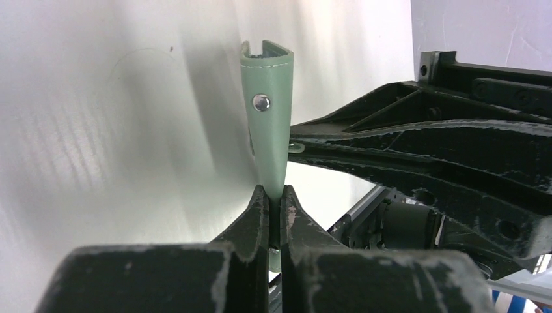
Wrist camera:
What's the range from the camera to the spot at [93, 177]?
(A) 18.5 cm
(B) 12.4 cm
B

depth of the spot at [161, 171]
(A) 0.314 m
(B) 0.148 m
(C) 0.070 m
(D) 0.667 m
B

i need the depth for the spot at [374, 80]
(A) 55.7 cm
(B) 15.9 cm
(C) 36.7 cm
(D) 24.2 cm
C

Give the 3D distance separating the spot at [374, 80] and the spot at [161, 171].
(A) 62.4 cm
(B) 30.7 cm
B

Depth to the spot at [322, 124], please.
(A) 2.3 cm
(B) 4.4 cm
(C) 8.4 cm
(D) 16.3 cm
D

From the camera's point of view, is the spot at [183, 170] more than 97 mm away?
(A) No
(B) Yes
B

